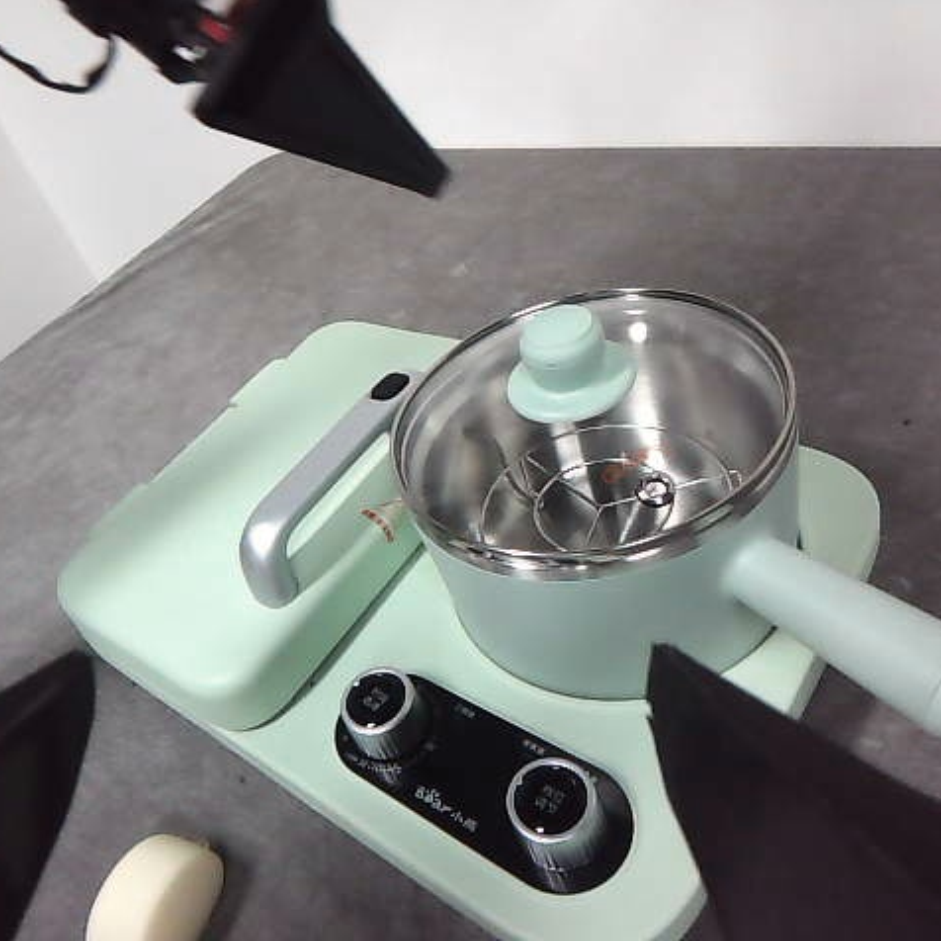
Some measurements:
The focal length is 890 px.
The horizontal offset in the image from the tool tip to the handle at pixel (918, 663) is 16.0 centimeters right.
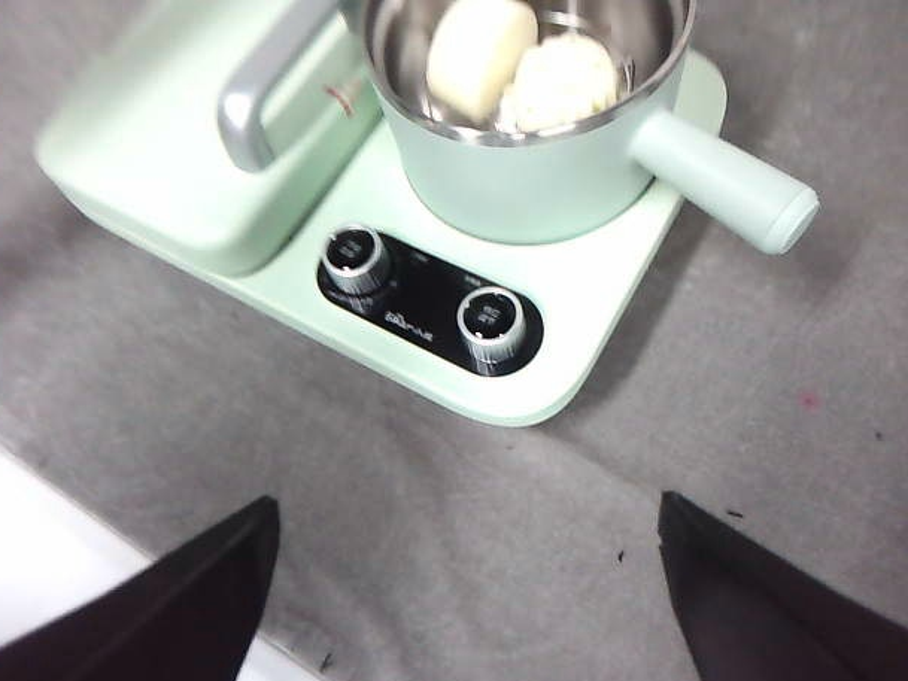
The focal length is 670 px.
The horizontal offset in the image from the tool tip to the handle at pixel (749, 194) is 11.7 centimeters right.
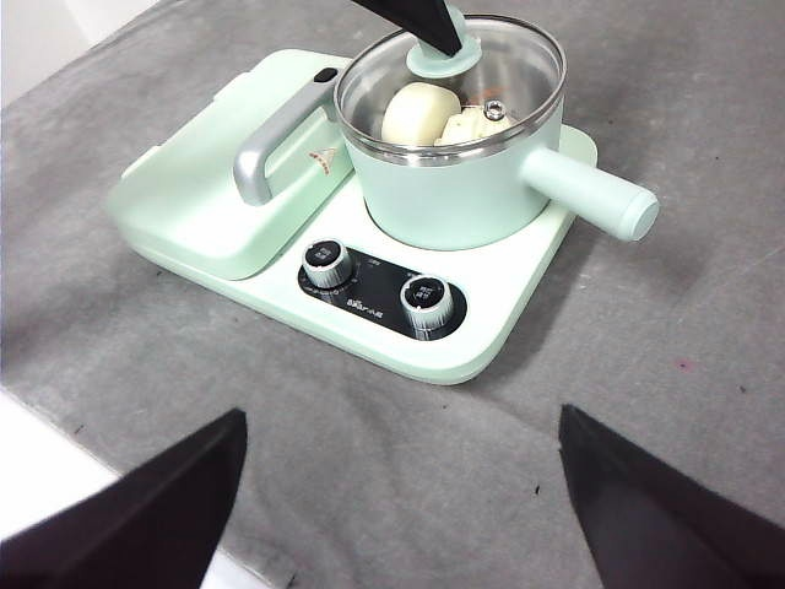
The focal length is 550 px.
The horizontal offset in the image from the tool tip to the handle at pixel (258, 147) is 10.6 centimeters left.
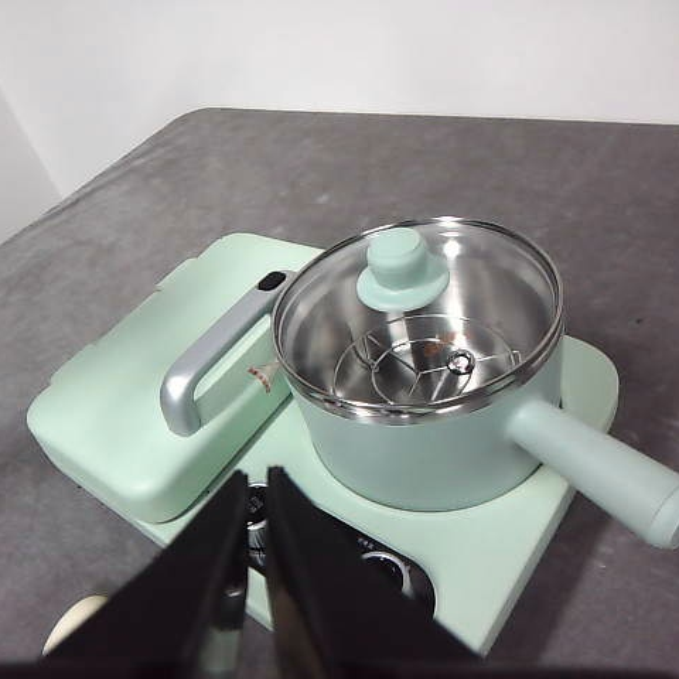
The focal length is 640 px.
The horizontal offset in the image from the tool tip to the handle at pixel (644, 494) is 15.9 centimeters right.
